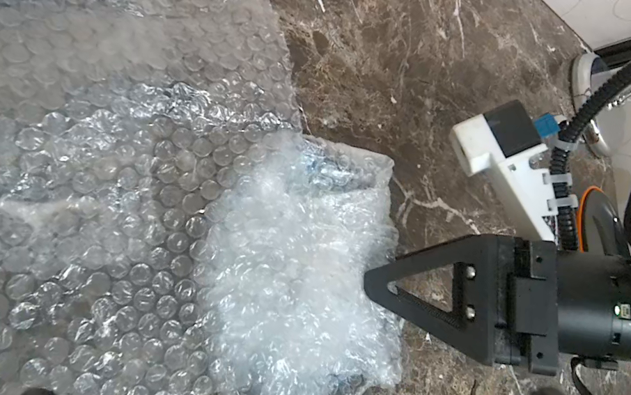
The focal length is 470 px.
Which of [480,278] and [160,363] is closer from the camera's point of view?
[160,363]

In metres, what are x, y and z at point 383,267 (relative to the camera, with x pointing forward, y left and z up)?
(0.288, -0.039, -0.037)

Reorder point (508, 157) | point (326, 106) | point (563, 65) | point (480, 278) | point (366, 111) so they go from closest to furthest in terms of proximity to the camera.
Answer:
1. point (480, 278)
2. point (508, 157)
3. point (326, 106)
4. point (366, 111)
5. point (563, 65)

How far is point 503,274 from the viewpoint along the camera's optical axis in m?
0.266

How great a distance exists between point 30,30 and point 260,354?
18.5 cm

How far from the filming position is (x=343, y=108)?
1.123 ft

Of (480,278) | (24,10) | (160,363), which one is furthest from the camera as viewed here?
(480,278)

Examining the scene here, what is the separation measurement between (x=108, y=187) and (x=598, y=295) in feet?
0.859

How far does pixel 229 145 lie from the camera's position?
263 millimetres

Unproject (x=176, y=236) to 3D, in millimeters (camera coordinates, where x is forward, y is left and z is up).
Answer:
(235, 71, -17)

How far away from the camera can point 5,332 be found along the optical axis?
184 millimetres

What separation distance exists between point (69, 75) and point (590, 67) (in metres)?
0.715

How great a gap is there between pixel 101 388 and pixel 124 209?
74 mm

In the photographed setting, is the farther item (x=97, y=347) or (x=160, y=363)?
(x=160, y=363)

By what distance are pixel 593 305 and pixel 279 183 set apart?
0.181m

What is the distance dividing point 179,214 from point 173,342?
5.8 centimetres

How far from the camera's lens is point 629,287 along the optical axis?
0.895 feet

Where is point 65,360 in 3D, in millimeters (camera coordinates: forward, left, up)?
(200, 107, -64)

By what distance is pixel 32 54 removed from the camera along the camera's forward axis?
198mm

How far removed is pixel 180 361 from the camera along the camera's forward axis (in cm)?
23.6

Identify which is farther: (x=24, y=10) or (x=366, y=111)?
(x=366, y=111)

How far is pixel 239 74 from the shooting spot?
276mm

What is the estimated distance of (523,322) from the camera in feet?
0.835
